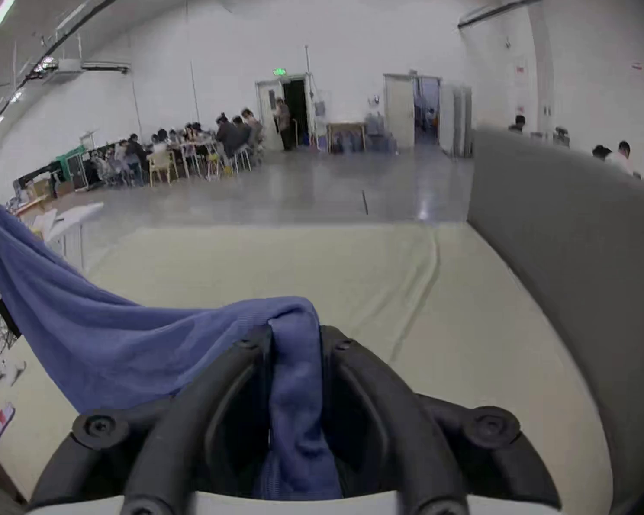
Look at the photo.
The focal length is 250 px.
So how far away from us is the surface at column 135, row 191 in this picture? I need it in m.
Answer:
~4.258 metres.
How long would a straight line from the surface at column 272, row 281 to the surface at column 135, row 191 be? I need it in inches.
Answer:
~212.9 inches.
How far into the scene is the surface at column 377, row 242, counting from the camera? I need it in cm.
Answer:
~107.4 centimetres.
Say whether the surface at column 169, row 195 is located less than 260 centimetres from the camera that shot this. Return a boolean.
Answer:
False
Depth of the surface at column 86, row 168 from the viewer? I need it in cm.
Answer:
~492.7 centimetres.
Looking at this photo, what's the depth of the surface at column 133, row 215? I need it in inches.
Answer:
~116.9 inches.
